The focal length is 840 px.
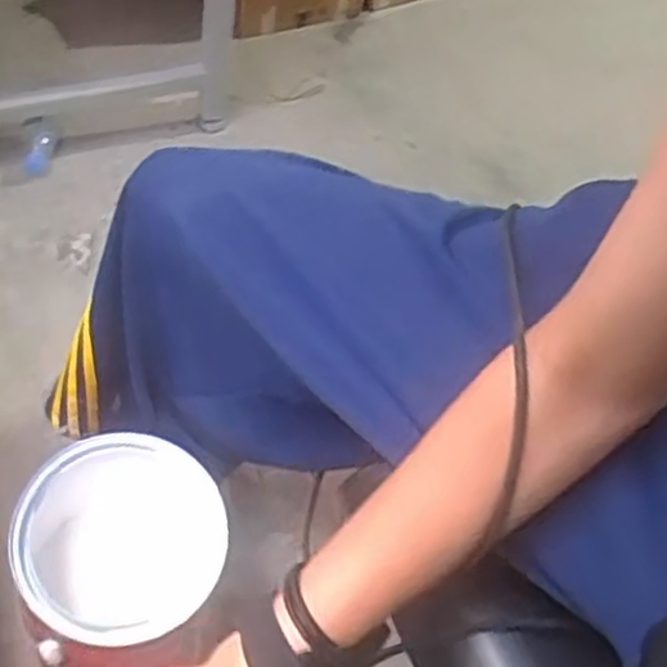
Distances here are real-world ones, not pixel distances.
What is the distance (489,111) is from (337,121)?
0.269 metres

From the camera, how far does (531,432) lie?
1.354ft

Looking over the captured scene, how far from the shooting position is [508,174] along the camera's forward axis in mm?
1462

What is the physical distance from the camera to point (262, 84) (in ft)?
4.798

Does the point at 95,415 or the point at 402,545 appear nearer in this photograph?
the point at 402,545

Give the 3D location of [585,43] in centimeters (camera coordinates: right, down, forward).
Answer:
(47.3, -55.3, 162.3)

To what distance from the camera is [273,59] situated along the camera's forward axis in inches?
59.89

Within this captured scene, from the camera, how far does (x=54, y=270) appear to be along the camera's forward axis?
1162 mm

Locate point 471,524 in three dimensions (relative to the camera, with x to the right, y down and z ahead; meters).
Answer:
(0.060, 0.084, 0.427)

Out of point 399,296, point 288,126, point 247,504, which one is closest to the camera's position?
point 399,296

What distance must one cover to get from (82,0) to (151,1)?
152mm

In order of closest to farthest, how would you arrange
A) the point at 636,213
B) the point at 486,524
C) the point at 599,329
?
the point at 636,213
the point at 599,329
the point at 486,524

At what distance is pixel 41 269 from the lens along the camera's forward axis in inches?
45.84

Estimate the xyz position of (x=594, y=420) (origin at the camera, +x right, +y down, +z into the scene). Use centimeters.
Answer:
(11.2, 3.5, 41.2)

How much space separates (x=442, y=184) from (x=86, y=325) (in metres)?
0.823

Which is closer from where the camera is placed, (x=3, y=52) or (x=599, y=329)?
(x=599, y=329)

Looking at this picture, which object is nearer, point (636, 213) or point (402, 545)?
point (636, 213)

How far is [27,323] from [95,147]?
384mm

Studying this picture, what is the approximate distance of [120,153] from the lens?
52.44 inches

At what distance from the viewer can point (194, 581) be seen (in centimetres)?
69.8

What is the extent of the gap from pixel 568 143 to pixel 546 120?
5.4 centimetres

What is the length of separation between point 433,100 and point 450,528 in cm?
114.9

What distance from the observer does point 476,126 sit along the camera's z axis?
1461 millimetres
